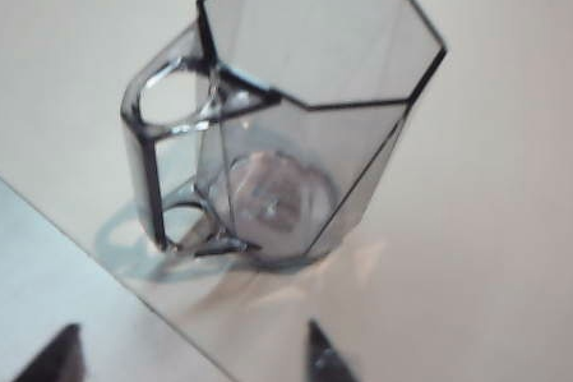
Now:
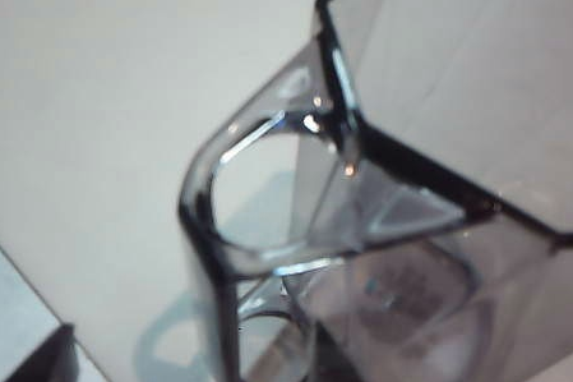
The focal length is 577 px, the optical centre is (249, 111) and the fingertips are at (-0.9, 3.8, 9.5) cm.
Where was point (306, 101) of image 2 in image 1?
[191, 52]
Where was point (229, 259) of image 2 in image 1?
[149, 132]
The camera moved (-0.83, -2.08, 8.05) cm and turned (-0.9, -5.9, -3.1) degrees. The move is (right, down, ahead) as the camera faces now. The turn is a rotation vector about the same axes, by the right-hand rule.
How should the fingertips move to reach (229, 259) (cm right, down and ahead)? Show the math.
In image 1: (149, 132)
Lens distortion: small
With the camera's turn undone = (149, 132) rotated by (0.9, 5.9, 3.1) degrees = (209, 119)
Shift in y = 119 - 259 = -140 px
Pixels from centre = 119 - 111 = 8 px
Depth = (focal length · move down - pixels from centre · move ahead) / shift = (577 · (-2.08) - 8 · 8.05) / (-140) = (-1200.16 - 64.4) / (-140) = -1264.56 / (-140) = 9.0 cm
Right of the camera = (x - centre x) · depth / focal length = (229 - 249) · 9.0 / 577 = -0.3 cm
Down from the camera = (y - centre y) · depth / focal length = (259 - 111) · 9.0 / 577 = 2.3 cm
Offset = (right, down, depth) - fingertips = (-0.3, 2.3, 9.0) - (-0.9, 3.8, 9.5) = (0.6, -1.5, -0.5) cm
Is that point where the fingertips would close? maybe
